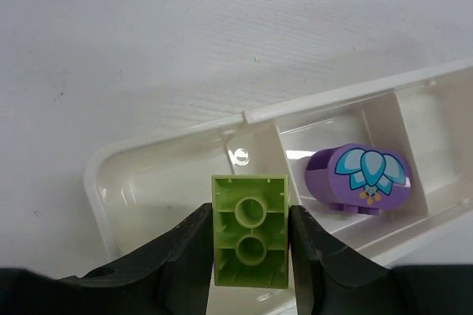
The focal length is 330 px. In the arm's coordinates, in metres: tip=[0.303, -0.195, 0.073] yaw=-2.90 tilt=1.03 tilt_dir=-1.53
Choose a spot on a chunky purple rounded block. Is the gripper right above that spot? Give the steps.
Chunky purple rounded block: pixel (358, 179)
Where the gripper would land: (258, 211)
Gap right in the image ≈ 0.073 m
Gap up in the image ≈ 0.019 m
Image right, in the arm's axes = (cos(yaw), sin(yaw)) = (cos(-2.90), sin(-2.90)) = (-0.971, -0.239)
Image up, in the arm's axes = (-sin(yaw), cos(yaw)) = (0.239, -0.971)
Move = gap right × image right + gap up × image up = 0.073 × (-0.971, -0.239) + 0.019 × (0.239, -0.971) = (-0.066, -0.036) m
Goal = tip + move = (0.303, -0.195) + (-0.066, -0.036) = (0.237, -0.231) m
Length of the move = √((-0.066)² + (-0.036)²) = 0.075 m
Lined up (within 0.02 m)? 0.075 ≥ 0.02, so no
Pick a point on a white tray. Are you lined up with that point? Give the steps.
White tray: pixel (455, 117)
Where the gripper would land: (258, 211)
Gap right in the image ≈ 0.186 m
Gap up in the image ≈ 0.076 m
Image right, in the arm's axes = (cos(yaw), sin(yaw)) = (cos(-2.90), sin(-2.90)) = (-0.971, -0.239)
Image up, in the arm's axes = (-sin(yaw), cos(yaw)) = (0.239, -0.971)
Move = gap right × image right + gap up × image up = 0.186 × (-0.971, -0.239) + 0.076 × (0.239, -0.971) = (-0.162, -0.118) m
Goal = tip + move = (0.303, -0.195) + (-0.162, -0.118) = (0.141, -0.313) m
Length of the move = √((-0.162)² + (-0.118)²) = 0.200 m
Lined up (within 0.02 m)? 0.200 ≥ 0.02, so no
